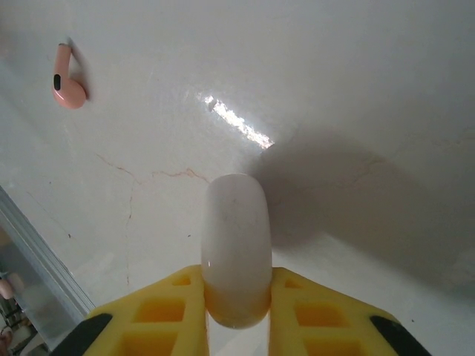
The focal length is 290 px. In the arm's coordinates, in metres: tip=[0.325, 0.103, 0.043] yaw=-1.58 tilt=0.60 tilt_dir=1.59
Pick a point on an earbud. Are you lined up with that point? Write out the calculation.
Earbud: at (68, 92)
Going straight down, the gripper lands at: (282, 234)
Gap right in the picture ≈ -0.123 m
Gap up in the picture ≈ 0.044 m
Picture right, in the arm's axes = (cos(yaw), sin(yaw)) = (cos(-1.58), sin(-1.58)) = (-0.009, -1.000)
Picture up, in the arm's axes = (-sin(yaw), cos(yaw)) = (1.000, -0.009)
Move = gap right × picture right + gap up × picture up = -0.123 × (-0.009, -1.000) + 0.044 × (1.000, -0.009) = (0.045, 0.123) m
Target = tip + move = (0.325, 0.103) + (0.045, 0.123) = (0.370, 0.226) m
Length of the move = √(0.045² + 0.123²) = 0.131 m
Lined up (within 0.02 m)? 0.131 ≥ 0.02, so no
